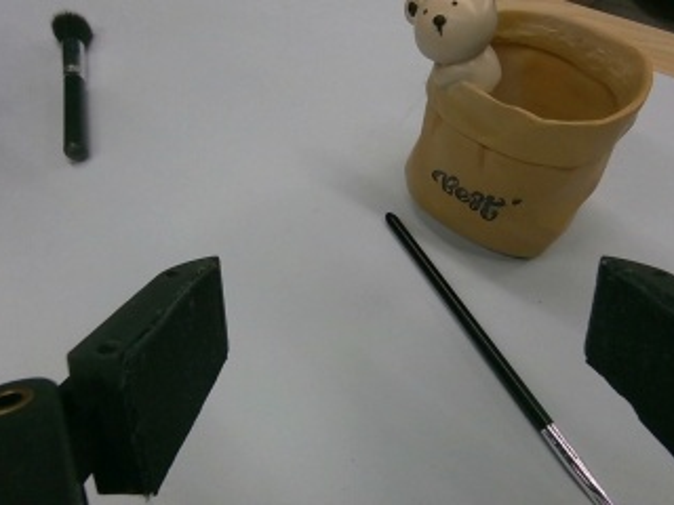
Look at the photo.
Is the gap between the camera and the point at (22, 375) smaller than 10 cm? No.
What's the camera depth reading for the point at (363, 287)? Approx. 20.1 cm.
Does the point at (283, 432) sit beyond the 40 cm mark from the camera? No.
